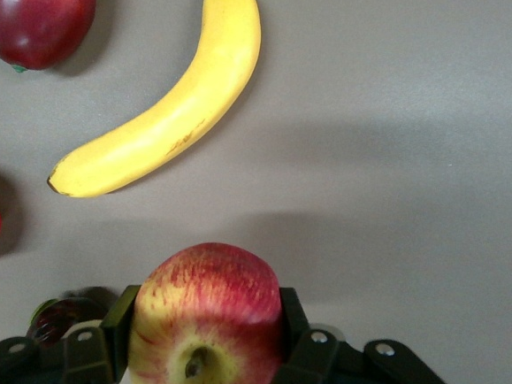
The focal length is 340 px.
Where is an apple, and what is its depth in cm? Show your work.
Pixel: (208, 330)
Opposite edges: (133, 317), (282, 317)
Span in the image = 282 - 133 = 149 px
Physical span ≈ 5.7 cm
Depth = focal length × physical span / span in the image = 340 × 5.7 / 149 = 13.0 cm
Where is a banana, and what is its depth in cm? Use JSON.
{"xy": [110, 162], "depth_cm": 21.6}
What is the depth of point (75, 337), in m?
0.11
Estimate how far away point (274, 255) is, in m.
0.26
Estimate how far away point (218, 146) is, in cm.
24.8
